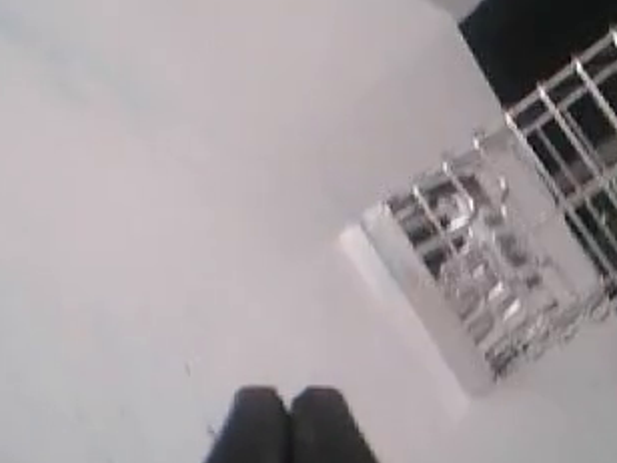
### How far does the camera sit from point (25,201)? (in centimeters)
29.5 cm

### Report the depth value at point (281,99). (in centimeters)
48.8 cm

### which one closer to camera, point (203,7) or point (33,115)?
point (33,115)

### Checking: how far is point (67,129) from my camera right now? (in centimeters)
33.4 cm

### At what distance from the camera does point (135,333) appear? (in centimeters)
30.0 cm

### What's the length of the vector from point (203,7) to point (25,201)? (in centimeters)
21.9 cm

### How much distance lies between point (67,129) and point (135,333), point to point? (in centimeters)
8.0 cm

